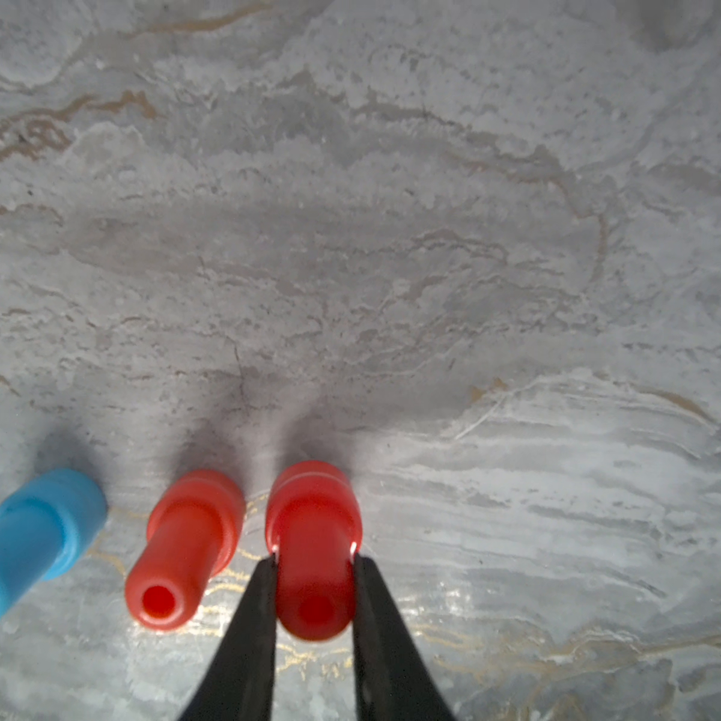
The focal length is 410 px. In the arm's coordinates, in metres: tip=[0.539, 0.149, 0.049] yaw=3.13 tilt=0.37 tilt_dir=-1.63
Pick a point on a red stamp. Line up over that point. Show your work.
Red stamp: pixel (313, 518)
Where the gripper would land: (322, 583)
Offset right in the picture ≈ -0.003 m
Offset up in the picture ≈ 0.013 m
Picture right, in the arm's axes = (cos(yaw), sin(yaw)) = (cos(3.13), sin(3.13)) = (-1.000, 0.012)
Picture up, in the arm's axes = (-sin(yaw), cos(yaw)) = (-0.012, -1.000)
Move = offset right * picture right + offset up * picture up = -0.003 * (-1.000, 0.012) + 0.013 * (-0.012, -1.000) = (0.003, -0.013) m
Goal = tip + move = (0.539, 0.149) + (0.003, -0.013) = (0.542, 0.136) m
Length of the move = sqrt(0.003^2 + (-0.013)^2) = 0.013 m
Lined up before moving (within 0.02 m)? 0.013 < 0.02, so yes
